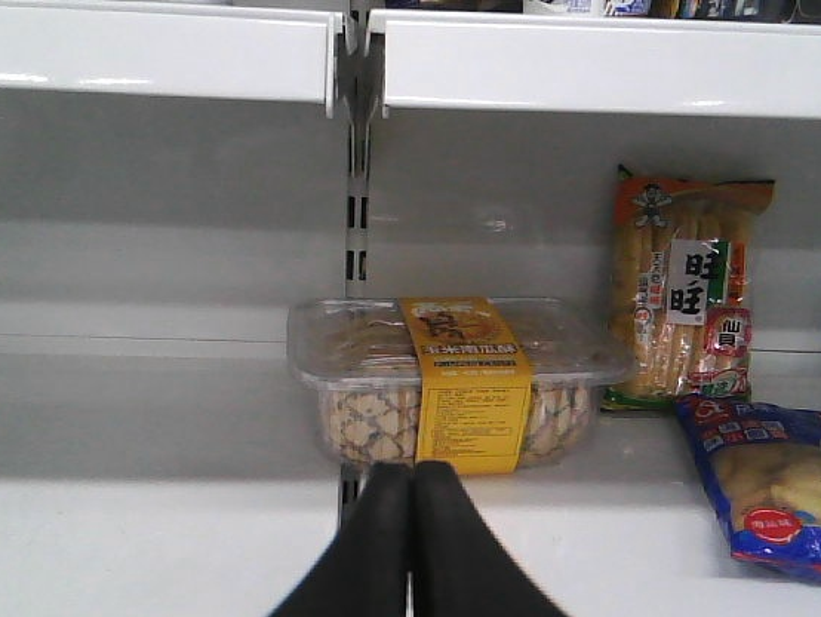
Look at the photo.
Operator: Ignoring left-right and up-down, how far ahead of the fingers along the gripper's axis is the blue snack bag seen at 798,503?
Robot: approx. 271 mm
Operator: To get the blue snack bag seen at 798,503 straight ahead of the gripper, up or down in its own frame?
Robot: down
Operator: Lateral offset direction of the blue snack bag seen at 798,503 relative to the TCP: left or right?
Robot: right
